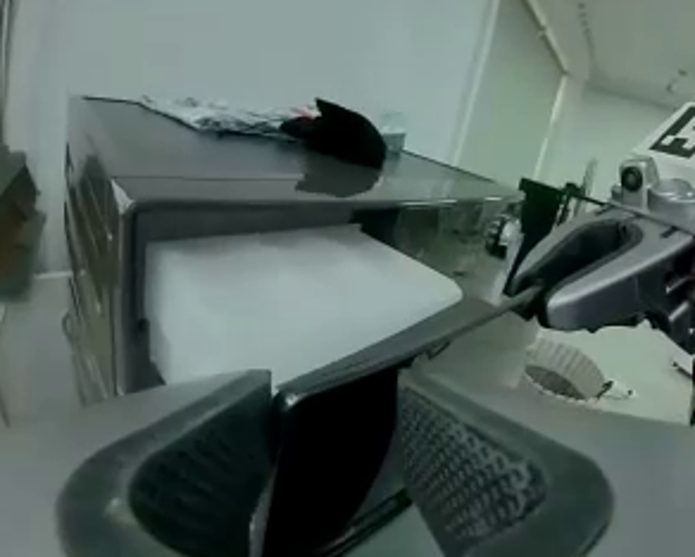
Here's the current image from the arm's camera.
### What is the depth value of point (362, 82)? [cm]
130.0 cm

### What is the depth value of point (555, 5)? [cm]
272.5 cm

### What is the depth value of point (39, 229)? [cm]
59.6 cm

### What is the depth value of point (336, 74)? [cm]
116.8 cm

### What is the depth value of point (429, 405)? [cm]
10.8 cm

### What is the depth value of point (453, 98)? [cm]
200.0 cm

